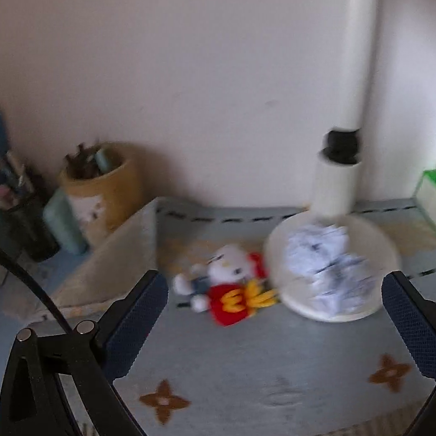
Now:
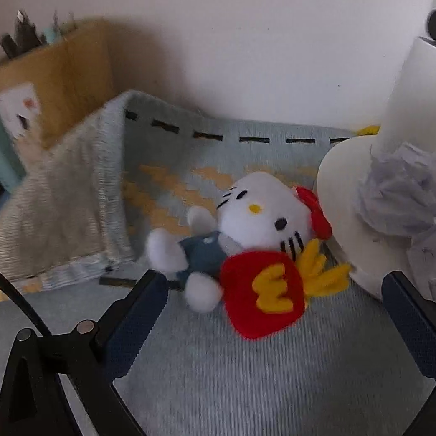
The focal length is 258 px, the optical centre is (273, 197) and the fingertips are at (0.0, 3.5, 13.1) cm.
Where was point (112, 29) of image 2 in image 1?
[137, 153]
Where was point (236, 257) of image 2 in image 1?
[215, 287]
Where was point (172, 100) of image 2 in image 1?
[179, 195]
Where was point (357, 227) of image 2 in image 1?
[285, 272]
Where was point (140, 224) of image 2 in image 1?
[167, 272]
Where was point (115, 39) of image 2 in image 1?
[139, 156]
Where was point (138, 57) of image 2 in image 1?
[156, 168]
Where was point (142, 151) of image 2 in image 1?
[164, 231]
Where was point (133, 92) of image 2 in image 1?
[158, 198]
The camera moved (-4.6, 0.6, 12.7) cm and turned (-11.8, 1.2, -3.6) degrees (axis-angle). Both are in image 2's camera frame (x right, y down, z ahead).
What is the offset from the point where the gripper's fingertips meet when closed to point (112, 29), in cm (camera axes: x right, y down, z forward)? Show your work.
In image 1: (137, 153)
Lens distortion: too large to triangulate
Depth ≈ 14.6 cm
Right of the camera ≈ -13.3 cm
Down from the camera ≈ -13.9 cm
From the fingertips = (right, down, depth) - fingertips = (-13.3, -13.9, 14.6) - (0.0, 3.5, 13.1) = (-13.3, -17.4, 1.5) cm
Between the fingers? no
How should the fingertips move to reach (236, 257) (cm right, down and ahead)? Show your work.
In image 1: (215, 287)
Lens distortion: too large to triangulate
Depth ≈ 10.7 cm
Right of the camera = (x - centre x) × depth / focal length = (236 - 273) × 10.7 / 258 = -1.5 cm
Down from the camera = (y - centre y) × depth / focal length = (257 - 197) × 10.7 / 258 = 2.5 cm
From the fingertips = (right, down, depth) - fingertips = (-1.5, 2.5, 10.7) - (0.0, 3.5, 13.1) = (-1.5, -1.0, -2.4) cm
Between the fingers? maybe
